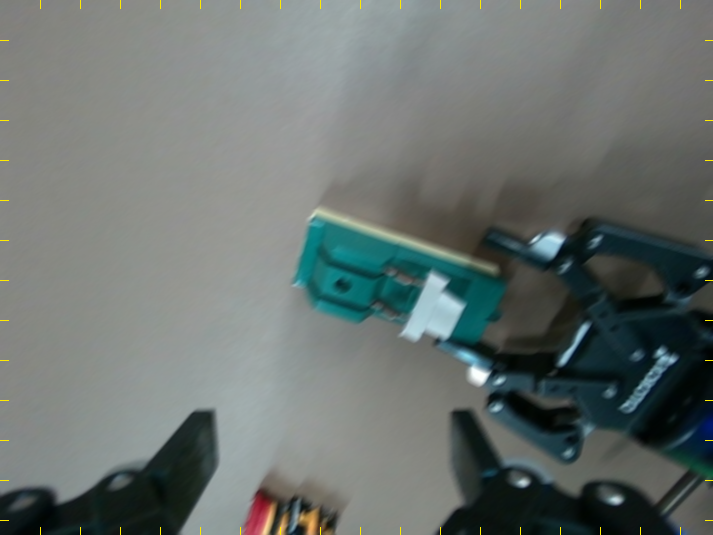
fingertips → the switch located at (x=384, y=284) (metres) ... 0.099
